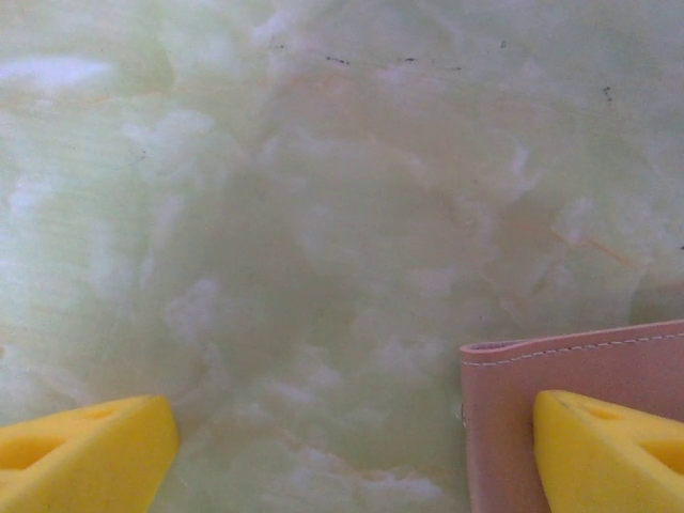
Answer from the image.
How far must the arm move sideways so the gripper is aligned with the card holder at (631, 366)?
=> right by 6.4cm
Where along the depth axis is the card holder, counting from the camera?
=> 9.3cm
how far is the card holder off the gripper line vertically in the hand cam
=> up by 0.6cm
